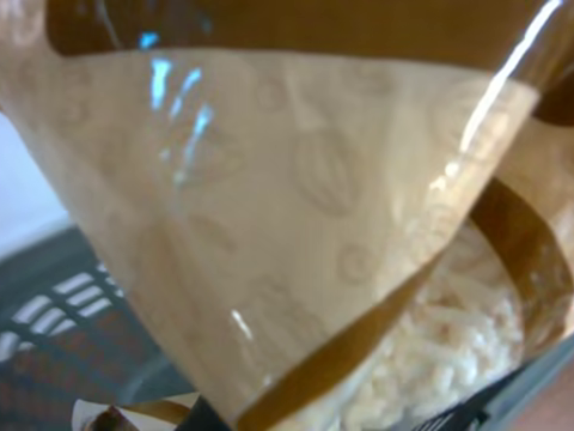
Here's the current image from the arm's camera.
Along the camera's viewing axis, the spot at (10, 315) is 0.320 meters out.
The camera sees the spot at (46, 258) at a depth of 0.319 meters.
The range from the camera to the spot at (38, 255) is 0.316 meters.
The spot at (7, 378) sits 0.303 meters from the camera.
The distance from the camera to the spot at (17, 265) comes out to 0.308 meters.
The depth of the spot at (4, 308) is 0.316 meters.
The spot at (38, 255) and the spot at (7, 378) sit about 0.097 meters from each other.
